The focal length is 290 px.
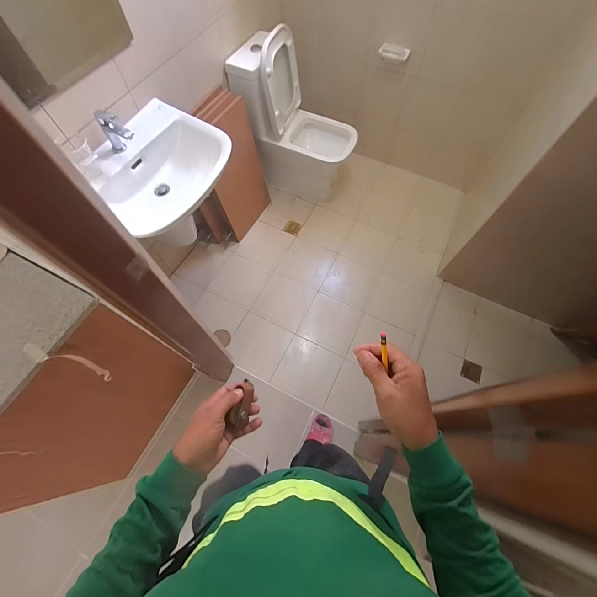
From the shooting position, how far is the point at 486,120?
160.1 centimetres

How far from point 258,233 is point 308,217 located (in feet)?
1.12

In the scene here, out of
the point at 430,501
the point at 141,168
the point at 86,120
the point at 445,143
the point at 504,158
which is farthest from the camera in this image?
the point at 445,143

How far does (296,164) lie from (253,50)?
2.109 feet

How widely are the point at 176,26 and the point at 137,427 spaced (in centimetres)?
150.4

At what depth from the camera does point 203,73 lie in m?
1.27

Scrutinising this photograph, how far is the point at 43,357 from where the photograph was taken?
25.47 inches

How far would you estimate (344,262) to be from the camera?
1.77 meters

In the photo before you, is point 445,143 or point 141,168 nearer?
point 141,168

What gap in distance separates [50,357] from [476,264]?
1.73 m

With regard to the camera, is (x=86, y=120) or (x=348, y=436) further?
(x=348, y=436)

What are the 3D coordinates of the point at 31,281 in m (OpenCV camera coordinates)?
(-0.665, -0.042, 0.714)

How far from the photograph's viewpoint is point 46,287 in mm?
709

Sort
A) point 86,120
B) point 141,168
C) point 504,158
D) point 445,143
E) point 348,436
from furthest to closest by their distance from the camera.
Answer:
point 445,143 > point 504,158 > point 348,436 > point 141,168 > point 86,120

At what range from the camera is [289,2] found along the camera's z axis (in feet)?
5.05

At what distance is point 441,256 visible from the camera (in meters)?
1.77

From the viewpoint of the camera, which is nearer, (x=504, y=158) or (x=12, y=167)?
(x=12, y=167)

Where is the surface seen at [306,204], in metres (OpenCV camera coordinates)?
(0.053, -0.630, 1.918)

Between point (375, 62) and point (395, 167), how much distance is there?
2.034ft

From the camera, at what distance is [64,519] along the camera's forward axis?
4.963 ft

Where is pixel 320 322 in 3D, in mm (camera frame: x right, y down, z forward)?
(125, 133, 1620)

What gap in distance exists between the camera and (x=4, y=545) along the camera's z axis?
1.32 m

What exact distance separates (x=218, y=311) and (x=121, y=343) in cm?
72.7
